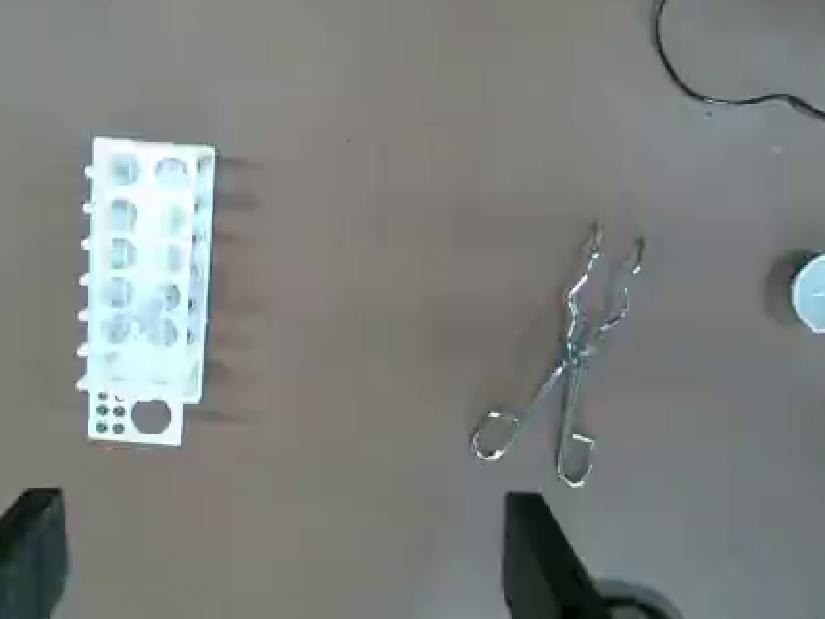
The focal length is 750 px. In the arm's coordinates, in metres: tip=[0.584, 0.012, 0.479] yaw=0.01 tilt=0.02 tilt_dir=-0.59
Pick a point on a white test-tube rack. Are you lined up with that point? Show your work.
White test-tube rack: pixel (149, 291)
Going straight down, the gripper lands at: (318, 240)
Error right in the picture ≈ -0.121 m
Error up in the picture ≈ -0.024 m
Picture right, in the arm's axes = (cos(yaw), sin(yaw)) = (cos(0.01), sin(0.01)) = (1.000, 0.010)
Picture up, in the arm's axes = (-sin(yaw), cos(yaw)) = (-0.010, 1.000)
Move = error right * picture right + error up * picture up = -0.121 * (1.000, 0.010) + (-0.024) * (-0.010, 1.000) = (-0.121, -0.025) m
Target = tip + move = (0.584, 0.012) + (-0.121, -0.025) = (0.463, -0.013) m
Length of the move = sqrt((-0.121)^2 + (-0.025)^2) = 0.124 m
Lined up (within 0.02 m)? 0.124 >= 0.02, so no
